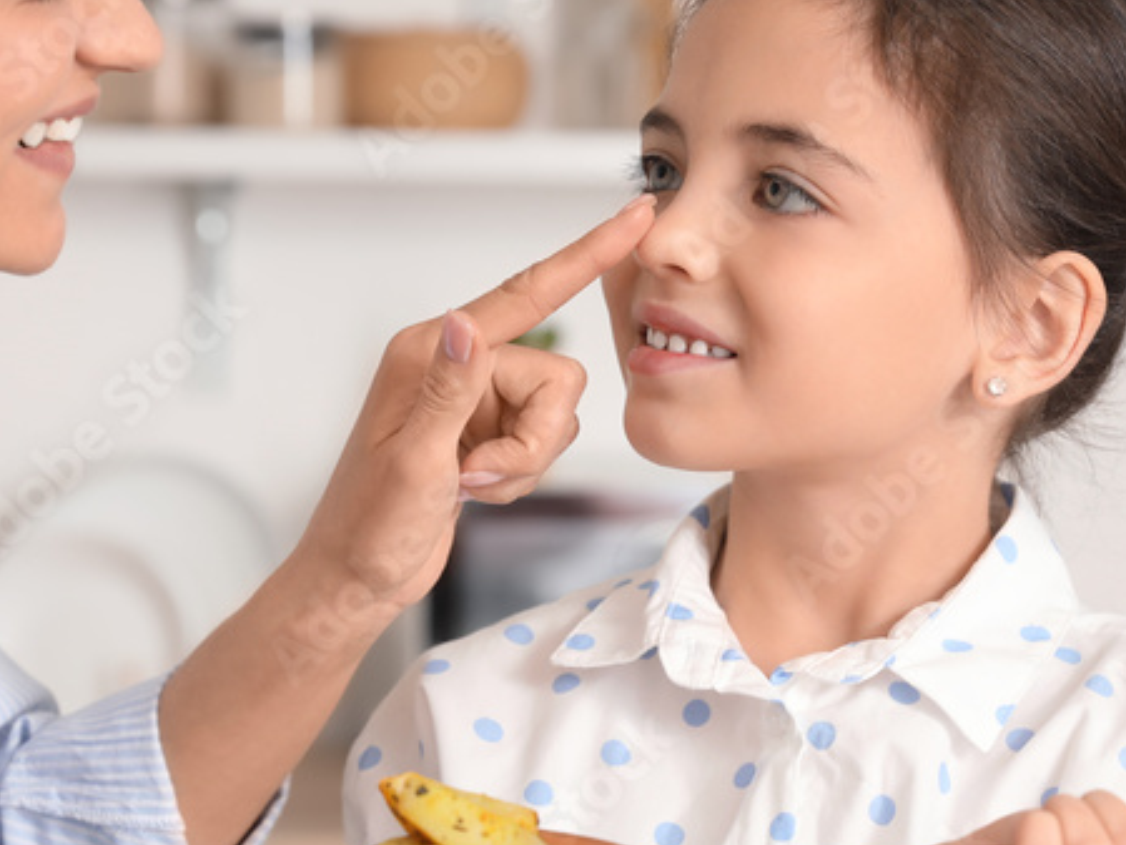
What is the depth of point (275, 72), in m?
2.145
